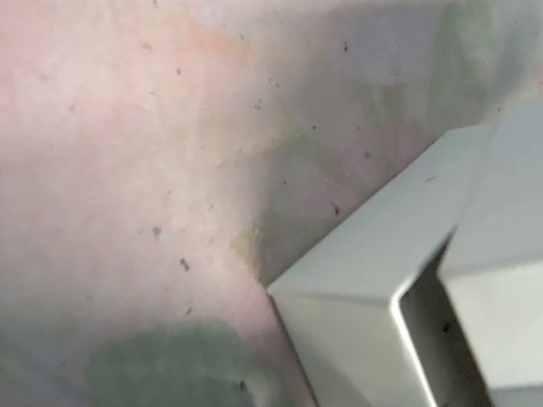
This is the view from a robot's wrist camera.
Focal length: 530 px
Operator: Checking: how far is pixel column 219, row 328 from my camera right now? Answer in meters. A rough figure will do.
Robot: About 0.09m.
Operator: Pixel column 528, row 21 or pixel column 118, row 144: which one is nearer the camera?
Robot: Should be pixel column 118, row 144.
Operator: How much distance separates the camera from pixel column 194, row 397? Answer in meters. A rough figure will do.
Robot: Estimated at 0.09m.
Operator: I'd like to know the distance between pixel column 219, row 328 and pixel column 504, row 341. Answer in meters. A rough figure will do.
Robot: approx 0.05m
Operator: Which is at less depth: pixel column 439, row 88 or pixel column 504, row 341?
Robot: That would be pixel column 504, row 341.
